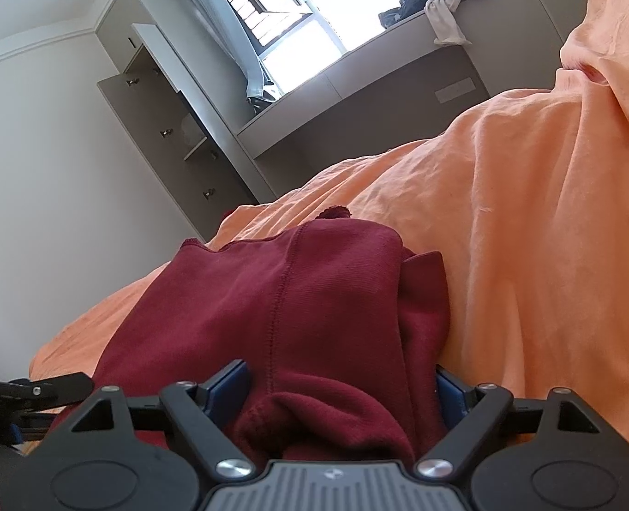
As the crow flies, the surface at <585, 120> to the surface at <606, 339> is 0.15 meters.
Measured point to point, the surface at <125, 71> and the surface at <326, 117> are 1.60 meters apart.
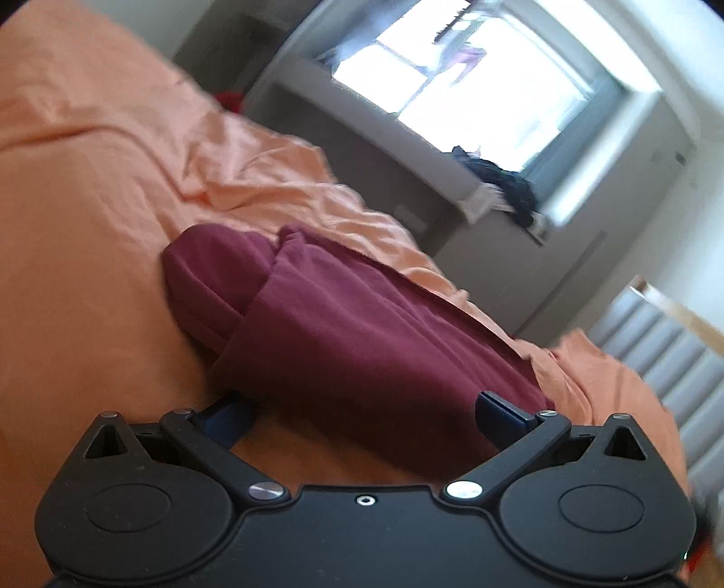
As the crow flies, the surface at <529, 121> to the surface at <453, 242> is 1.42 meters.
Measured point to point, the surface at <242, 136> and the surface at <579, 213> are 1.91 meters apart.
